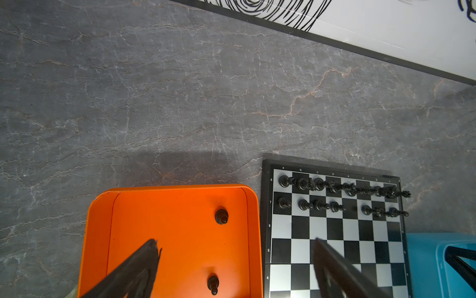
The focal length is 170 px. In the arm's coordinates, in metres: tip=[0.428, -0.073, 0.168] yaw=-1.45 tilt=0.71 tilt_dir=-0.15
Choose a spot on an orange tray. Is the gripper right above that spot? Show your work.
Orange tray: at (169, 214)
Where the gripper would land: (210, 212)
Gap right in the picture ≈ -0.057 m
Gap up in the picture ≈ 0.000 m
Picture right, in the arm's axes = (cos(yaw), sin(yaw)) = (cos(-1.45), sin(-1.45)) = (0.121, -0.993)
Picture up, in the arm's axes = (-sin(yaw), cos(yaw)) = (0.993, 0.121)
Move = gap right * picture right + gap up * picture up = -0.057 * (0.121, -0.993) + 0.000 * (0.993, 0.121) = (-0.007, 0.057) m
Target = tip + move = (0.428, -0.073) + (-0.007, 0.057) = (0.421, -0.016) m
Length of the move = sqrt((-0.007)^2 + 0.057^2) = 0.057 m
Lined up (within 0.02 m)? 0.057 >= 0.02, so no
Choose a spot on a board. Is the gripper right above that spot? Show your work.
Board: at (369, 238)
Where the gripper would land: (210, 212)
Gap right in the picture ≈ 0.269 m
Gap up in the picture ≈ -0.047 m
Picture right, in the arm's axes = (cos(yaw), sin(yaw)) = (cos(-1.45), sin(-1.45)) = (0.121, -0.993)
Picture up, in the arm's axes = (-sin(yaw), cos(yaw)) = (0.993, 0.121)
Move = gap right * picture right + gap up * picture up = 0.269 * (0.121, -0.993) + (-0.047) * (0.993, 0.121) = (-0.014, -0.273) m
Target = tip + move = (0.428, -0.073) + (-0.014, -0.273) = (0.414, -0.346) m
Length of the move = sqrt((-0.014)^2 + (-0.273)^2) = 0.273 m
Lined up (within 0.02 m)? 0.273 >= 0.02, so no
